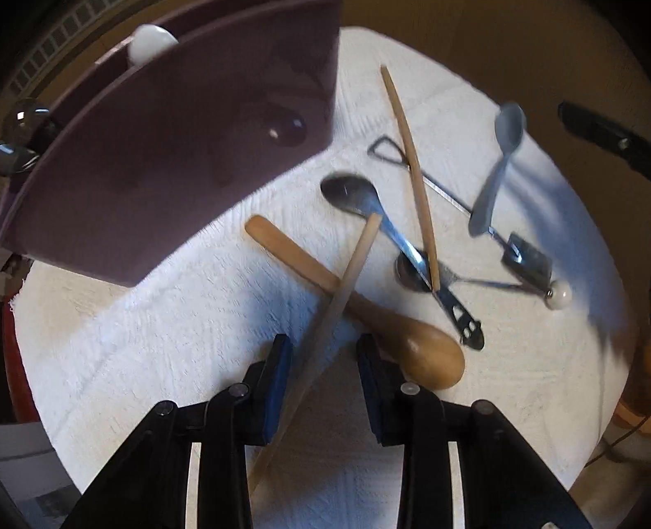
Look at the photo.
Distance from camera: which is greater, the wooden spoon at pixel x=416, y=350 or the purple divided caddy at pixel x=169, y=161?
the wooden spoon
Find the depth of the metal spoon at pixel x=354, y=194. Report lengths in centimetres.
approximately 14.4 centimetres
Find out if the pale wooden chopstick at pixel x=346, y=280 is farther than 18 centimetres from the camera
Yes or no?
no
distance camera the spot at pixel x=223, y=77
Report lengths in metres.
approximately 0.066 metres
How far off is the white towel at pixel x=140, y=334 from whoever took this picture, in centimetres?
approximately 12.2 centimetres
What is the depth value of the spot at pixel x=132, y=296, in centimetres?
approximately 12.9 centimetres
